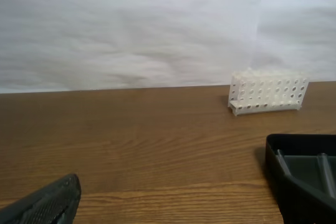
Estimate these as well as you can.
In camera coordinates, the tray located at (275, 163) has a depth of 29.8 centimetres.
To fit around the rack located at (268, 93), the fingers should spread 10.0 centimetres.
The longest side of the rack located at (268, 93) is approximately 18.5 centimetres.
From the look of it, the rack located at (268, 93) is 47.2 centimetres from the camera.
